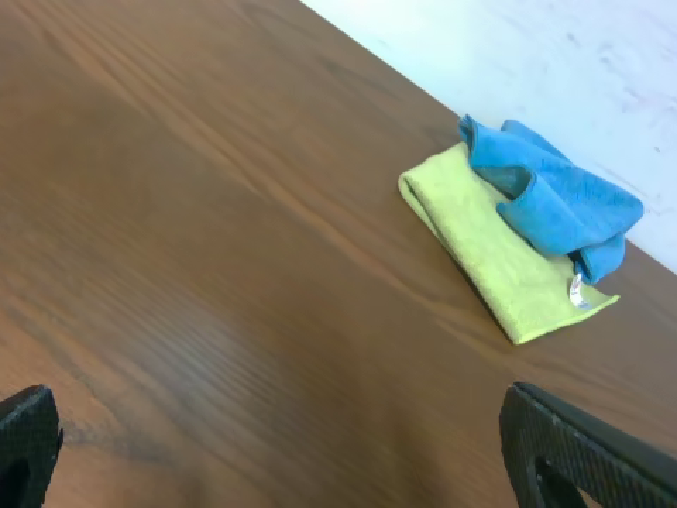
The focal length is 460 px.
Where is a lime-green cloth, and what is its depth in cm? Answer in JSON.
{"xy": [522, 280], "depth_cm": 38.4}
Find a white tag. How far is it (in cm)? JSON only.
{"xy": [578, 302], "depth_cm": 41.5}
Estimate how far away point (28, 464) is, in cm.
8.8
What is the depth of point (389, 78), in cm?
54.6
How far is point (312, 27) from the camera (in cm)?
53.2
